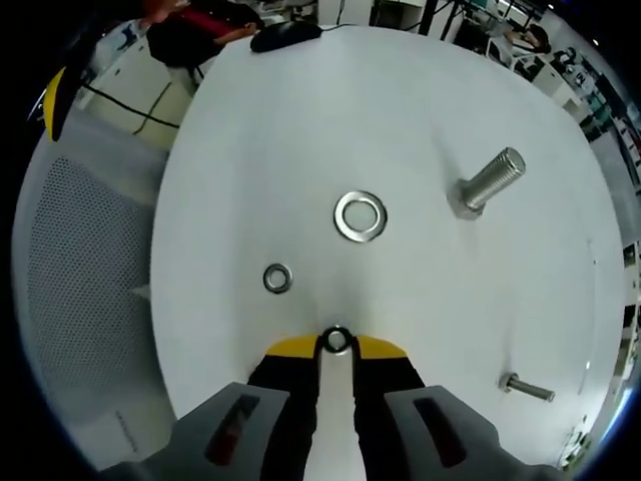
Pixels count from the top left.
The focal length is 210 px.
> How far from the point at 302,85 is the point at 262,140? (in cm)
8.4 cm.
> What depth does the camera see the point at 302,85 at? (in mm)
171 mm.
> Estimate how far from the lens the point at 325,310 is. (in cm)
12.4 cm.
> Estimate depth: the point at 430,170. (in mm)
146 mm.
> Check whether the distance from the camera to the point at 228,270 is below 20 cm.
Yes.
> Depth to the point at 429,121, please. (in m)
0.160 m.
